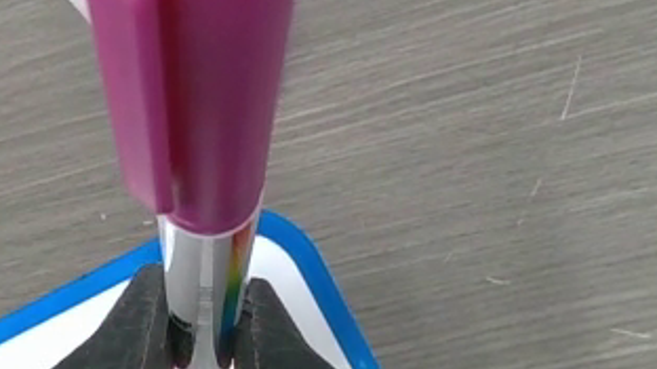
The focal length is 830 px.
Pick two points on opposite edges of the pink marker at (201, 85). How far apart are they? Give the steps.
True size ~ 1.5 cm
Opposite edges: (101, 68), (275, 98)
Size in the image = sqrt((275 - 101)**2 + (98 - 68)**2) = 177 px
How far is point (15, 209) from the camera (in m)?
0.376
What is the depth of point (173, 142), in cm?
7.1
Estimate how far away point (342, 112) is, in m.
0.343
